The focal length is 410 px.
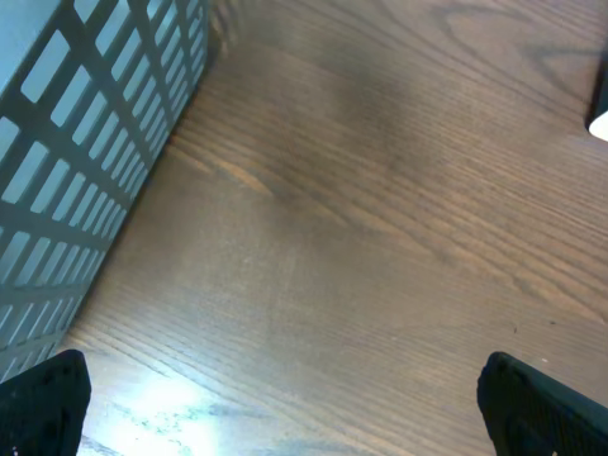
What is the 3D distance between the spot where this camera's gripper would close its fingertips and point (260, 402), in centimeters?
28.5

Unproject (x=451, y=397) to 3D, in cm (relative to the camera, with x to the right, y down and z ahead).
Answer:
(13.3, 15.3, 37.7)

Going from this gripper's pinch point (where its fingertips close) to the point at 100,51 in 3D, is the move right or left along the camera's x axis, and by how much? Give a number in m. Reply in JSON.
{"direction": "left", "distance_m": 0.079}

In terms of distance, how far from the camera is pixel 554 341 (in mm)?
398

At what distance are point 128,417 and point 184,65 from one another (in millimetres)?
287

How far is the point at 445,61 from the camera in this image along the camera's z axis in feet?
1.421

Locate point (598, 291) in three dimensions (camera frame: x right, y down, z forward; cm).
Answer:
(28.6, 6.2, 41.3)

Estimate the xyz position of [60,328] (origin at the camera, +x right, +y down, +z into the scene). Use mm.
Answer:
(-178, 74, 289)

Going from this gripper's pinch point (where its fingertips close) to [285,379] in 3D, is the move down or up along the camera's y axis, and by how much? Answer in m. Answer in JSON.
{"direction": "down", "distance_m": 0.099}

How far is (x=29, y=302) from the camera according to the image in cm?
21.6

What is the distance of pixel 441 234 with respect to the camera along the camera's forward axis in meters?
0.401

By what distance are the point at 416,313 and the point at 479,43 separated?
29.1cm

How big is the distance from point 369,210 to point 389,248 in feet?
0.133

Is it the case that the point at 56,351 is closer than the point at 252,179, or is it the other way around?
the point at 56,351

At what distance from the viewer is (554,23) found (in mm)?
459

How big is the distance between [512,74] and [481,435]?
0.359m

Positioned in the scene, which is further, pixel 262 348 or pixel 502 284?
pixel 502 284

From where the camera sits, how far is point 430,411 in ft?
1.220

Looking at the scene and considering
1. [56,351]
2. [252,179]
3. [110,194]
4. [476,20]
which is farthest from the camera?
[476,20]

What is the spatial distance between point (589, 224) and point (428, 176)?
0.560ft

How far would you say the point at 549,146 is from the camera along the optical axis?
1.419 feet

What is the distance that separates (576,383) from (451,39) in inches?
14.15

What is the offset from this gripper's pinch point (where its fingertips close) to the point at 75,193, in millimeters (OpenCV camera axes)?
(-112, -52, 111)

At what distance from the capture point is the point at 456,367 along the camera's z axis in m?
0.381

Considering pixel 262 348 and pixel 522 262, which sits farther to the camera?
pixel 522 262

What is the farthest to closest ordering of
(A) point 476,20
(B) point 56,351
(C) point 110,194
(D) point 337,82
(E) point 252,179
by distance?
1. (A) point 476,20
2. (D) point 337,82
3. (E) point 252,179
4. (B) point 56,351
5. (C) point 110,194

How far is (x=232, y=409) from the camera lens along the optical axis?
0.349m
